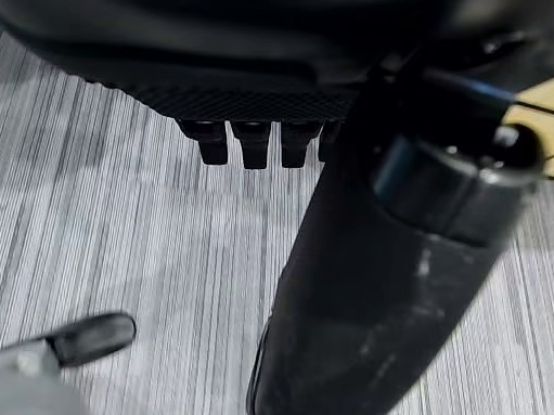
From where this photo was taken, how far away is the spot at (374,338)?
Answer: About 5.6 centimetres from the camera.
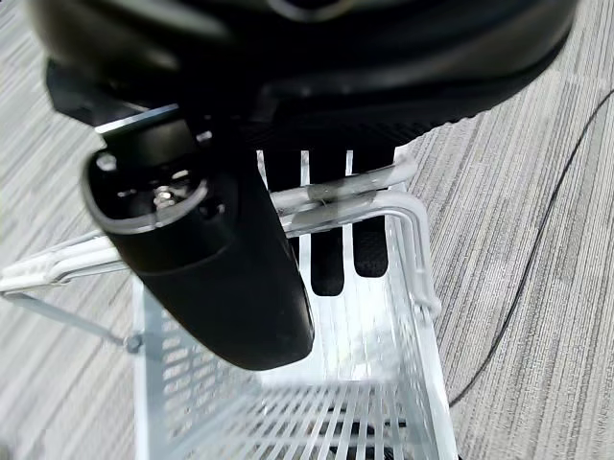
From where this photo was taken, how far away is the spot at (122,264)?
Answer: About 16.0 centimetres from the camera.
